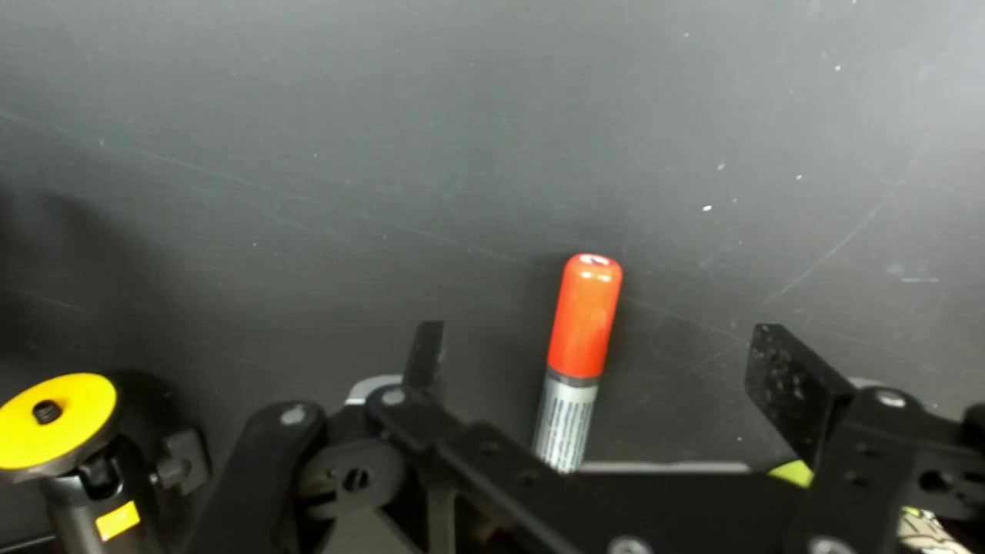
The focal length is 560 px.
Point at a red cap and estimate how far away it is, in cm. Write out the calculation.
Location: (593, 271)
Edges: (571, 376), (597, 255)
Size in the image = sqrt((597 - 571)^2 + (376 - 255)^2) = 124 px
True size ≈ 3.9 cm
Depth = focal length * true size / size in the image = 560 * 3.9 / 124 = 17.6 cm
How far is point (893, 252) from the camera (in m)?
0.180
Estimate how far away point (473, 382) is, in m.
0.197
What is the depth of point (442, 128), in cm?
17.2
